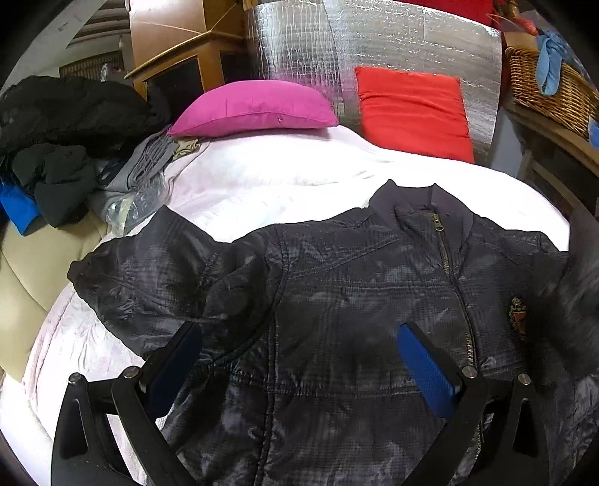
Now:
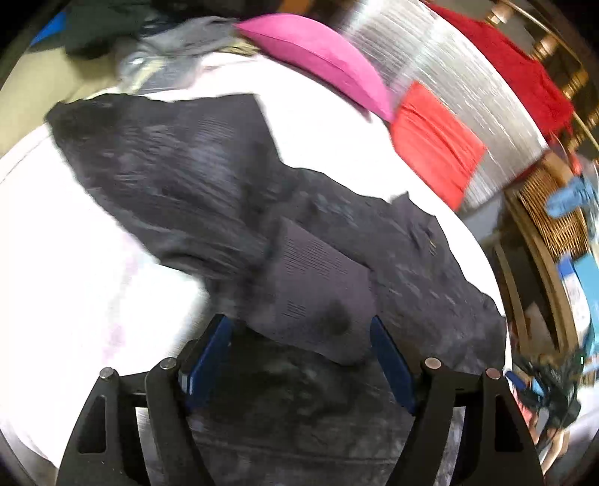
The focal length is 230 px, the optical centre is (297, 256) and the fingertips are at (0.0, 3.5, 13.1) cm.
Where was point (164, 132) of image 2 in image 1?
[129, 266]
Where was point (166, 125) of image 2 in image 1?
[128, 260]
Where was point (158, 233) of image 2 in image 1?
[138, 340]
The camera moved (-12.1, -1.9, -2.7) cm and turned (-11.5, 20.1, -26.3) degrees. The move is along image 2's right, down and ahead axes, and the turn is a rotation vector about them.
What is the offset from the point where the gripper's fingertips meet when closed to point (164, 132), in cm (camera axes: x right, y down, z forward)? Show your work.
Same point in image 1: (129, 266)
Lens distortion: too large to triangulate
Depth by eye ~ 16.0 cm
Right of the camera ~ -12.0 cm
Down from the camera ~ -11.2 cm
Offset = (right, down, depth) - fingertips = (-12.0, -11.2, 16.0) - (0.0, 3.5, 13.1) = (-12.0, -14.7, 2.9) cm
If I closed now, would that point be between the fingertips? no
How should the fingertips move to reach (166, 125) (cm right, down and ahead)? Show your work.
Same point in image 1: (128, 260)
Lens distortion: too large to triangulate
Depth by eye ~ 16.2 cm
Right of the camera ~ -12.2 cm
Down from the camera ~ -12.2 cm
Offset = (right, down, depth) - fingertips = (-12.2, -12.2, 16.2) - (0.0, 3.5, 13.1) = (-12.2, -15.7, 3.1) cm
If I closed now, would that point be between the fingertips? no
